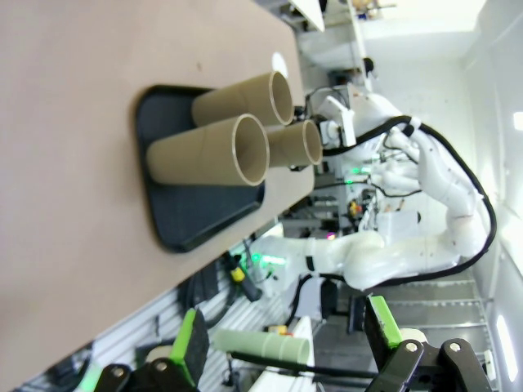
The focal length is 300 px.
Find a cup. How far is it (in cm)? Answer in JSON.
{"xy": [222, 153], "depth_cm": 32.3}
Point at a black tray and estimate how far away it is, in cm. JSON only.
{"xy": [189, 212], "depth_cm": 48.5}
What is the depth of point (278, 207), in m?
0.78
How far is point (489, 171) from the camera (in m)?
3.41
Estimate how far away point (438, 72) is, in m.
3.93
